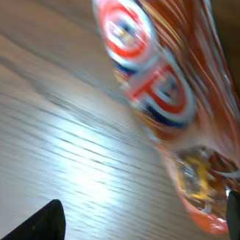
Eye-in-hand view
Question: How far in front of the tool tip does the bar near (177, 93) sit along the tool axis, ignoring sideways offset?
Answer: Around 3.0 centimeters forward.

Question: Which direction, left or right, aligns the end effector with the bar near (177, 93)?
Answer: Hmm, right.

